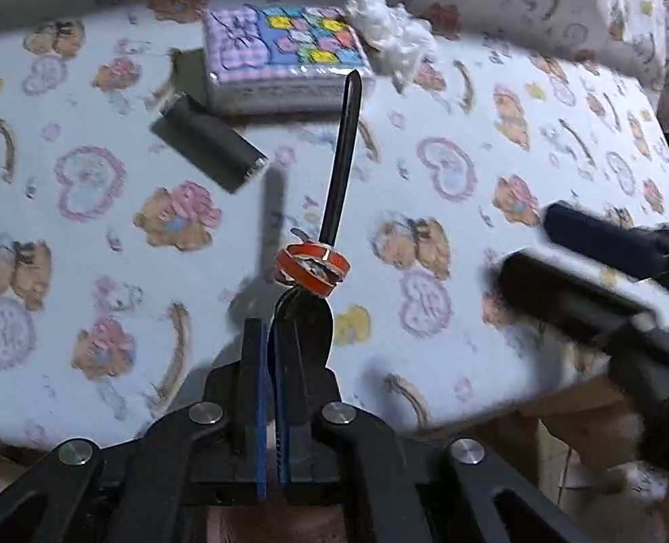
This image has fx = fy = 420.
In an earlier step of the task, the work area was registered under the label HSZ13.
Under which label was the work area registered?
HSZ13
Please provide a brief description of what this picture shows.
A black gripper holds a dark spoon with an orange band around it above a surface covered in a bear-patterned sheet, with a colourful packet, a dark cylindrical object and a crumpled white item nearby.
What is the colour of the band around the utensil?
Orange-red with white
How far into the scene is the spot at (522, 315), counting from the camera?
0.185 meters.
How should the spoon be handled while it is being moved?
Keep a firm, steady grip on it and move it slowly so that it does not slip or twist.
the depth at the crumpled white tissue at pixel (388, 32)?
0.186 meters.
Estimate how far from the lens the bear-print sheet at pixel (28, 245) is.
0.132 meters.
